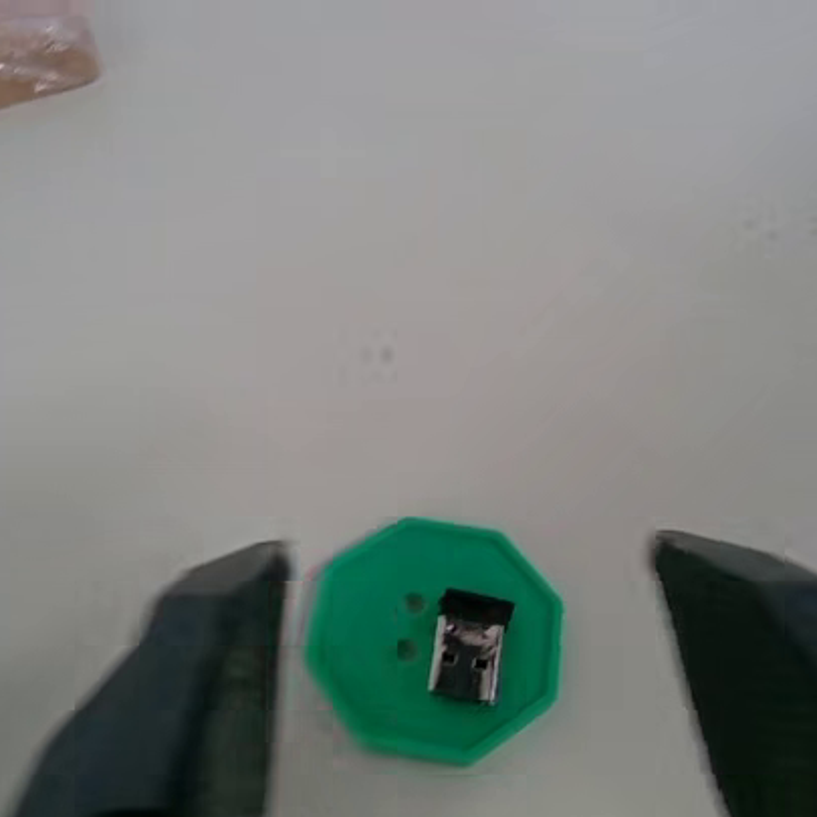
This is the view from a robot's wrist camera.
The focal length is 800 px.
Does the width of the green octagonal disc exceed 0.86 inches?
1. No 2. Yes
2
Range to the receiver?
1. 8.1 inches 2. 2.6 inches 3. 3.8 inches 4. 5.6 inches
4
